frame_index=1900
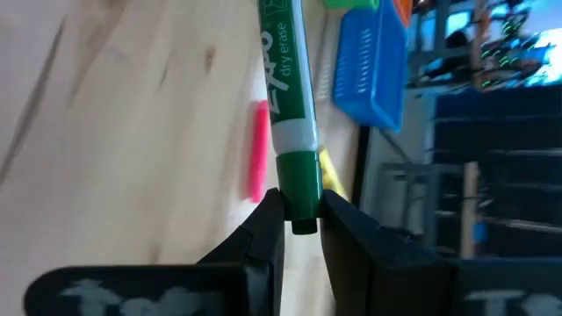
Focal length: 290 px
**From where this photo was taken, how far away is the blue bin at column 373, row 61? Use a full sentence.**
The camera is 0.322 meters from the blue bin at column 373, row 61.

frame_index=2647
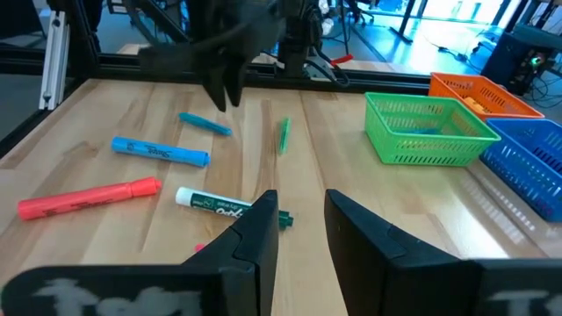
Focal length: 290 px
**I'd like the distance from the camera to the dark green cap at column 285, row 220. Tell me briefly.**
Its depth is about 0.277 meters.

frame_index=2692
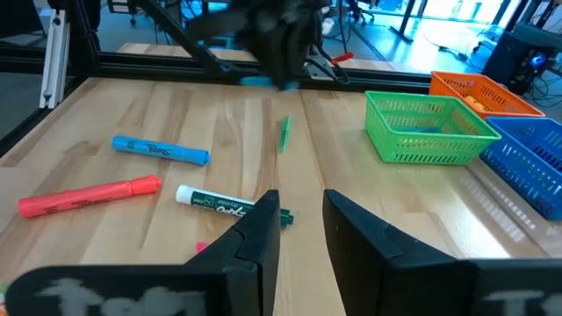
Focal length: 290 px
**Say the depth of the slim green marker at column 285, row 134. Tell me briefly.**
0.407 meters, roughly.

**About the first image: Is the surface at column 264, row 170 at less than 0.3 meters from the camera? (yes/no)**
yes

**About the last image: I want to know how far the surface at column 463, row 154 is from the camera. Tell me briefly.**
It's roughly 0.378 meters from the lens.

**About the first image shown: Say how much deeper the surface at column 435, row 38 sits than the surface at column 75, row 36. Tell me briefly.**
Roughly 2.787 meters.

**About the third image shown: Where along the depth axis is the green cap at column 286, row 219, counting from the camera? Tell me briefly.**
I'd estimate 0.277 meters.

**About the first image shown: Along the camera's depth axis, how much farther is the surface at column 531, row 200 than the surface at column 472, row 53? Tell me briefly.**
0.683 meters behind.

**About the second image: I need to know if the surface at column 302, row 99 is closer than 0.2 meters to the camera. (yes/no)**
no

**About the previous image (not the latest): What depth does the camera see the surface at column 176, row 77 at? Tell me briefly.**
Depth: 0.505 meters.

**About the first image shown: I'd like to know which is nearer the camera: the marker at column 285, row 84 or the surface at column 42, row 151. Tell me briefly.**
The closer one is the marker at column 285, row 84.

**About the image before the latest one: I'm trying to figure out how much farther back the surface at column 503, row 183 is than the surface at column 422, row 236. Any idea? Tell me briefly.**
That's about 0.083 meters.

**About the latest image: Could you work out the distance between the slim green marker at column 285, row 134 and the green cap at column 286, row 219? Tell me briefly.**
Estimated: 0.158 meters.

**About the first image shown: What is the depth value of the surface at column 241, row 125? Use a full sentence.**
The camera is 0.236 meters from the surface at column 241, row 125.

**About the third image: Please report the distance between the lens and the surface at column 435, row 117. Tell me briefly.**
The depth is 0.454 meters.

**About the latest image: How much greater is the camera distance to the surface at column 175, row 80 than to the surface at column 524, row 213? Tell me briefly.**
Around 0.174 meters, I think.

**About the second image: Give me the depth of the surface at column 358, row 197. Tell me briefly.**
About 0.331 meters.

